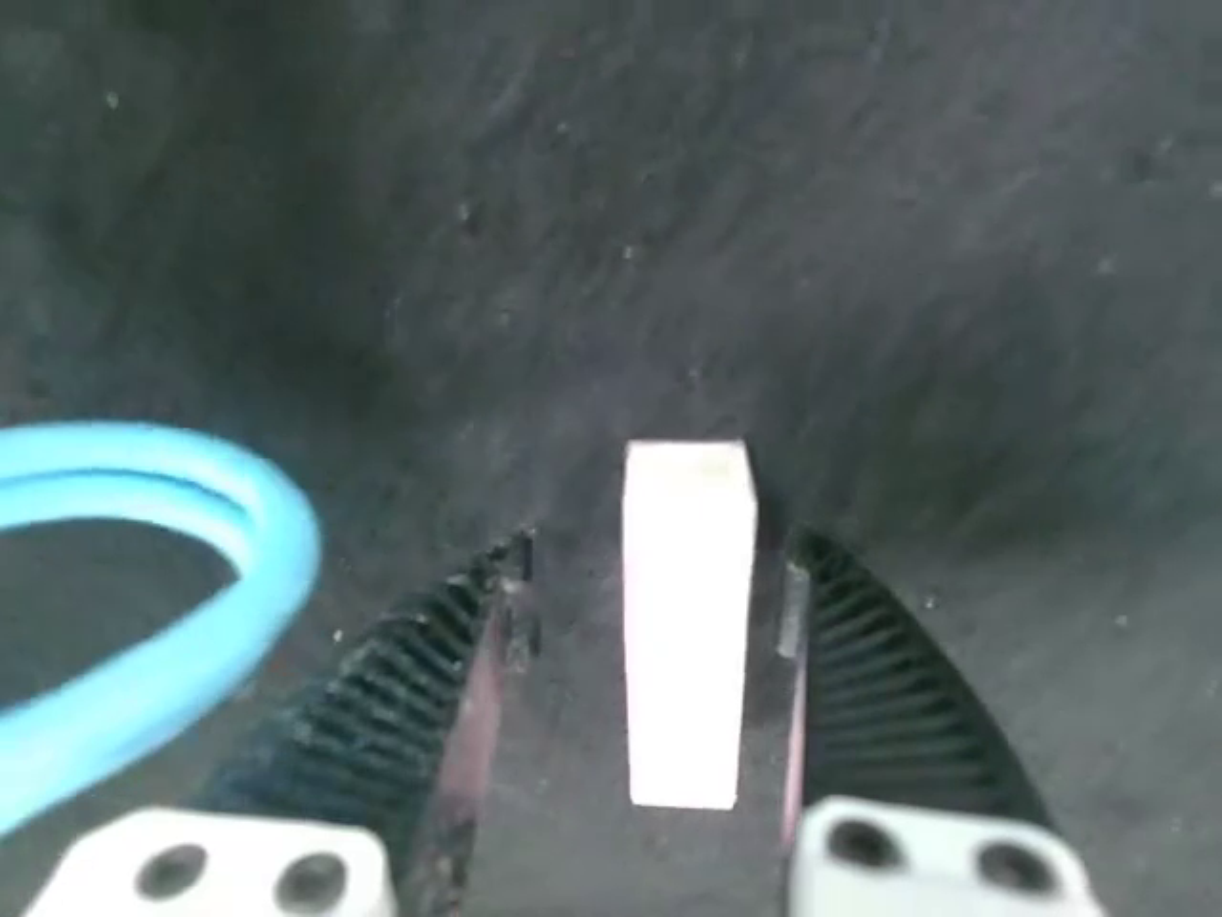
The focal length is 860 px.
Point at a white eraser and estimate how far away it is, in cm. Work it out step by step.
Position in the image: (682, 631)
Opposite edges: (623, 625), (747, 625)
Size in pixels = 747 - 623 = 124 px
Physical size ≈ 1.8 cm
Depth = focal length * physical size / size in pixels = 860 * 1.8 / 124 = 12.5 cm
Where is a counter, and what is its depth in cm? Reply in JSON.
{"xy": [860, 230], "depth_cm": 10.1}
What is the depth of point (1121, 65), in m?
0.090
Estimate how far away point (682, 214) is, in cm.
10.2
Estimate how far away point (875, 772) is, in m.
0.087
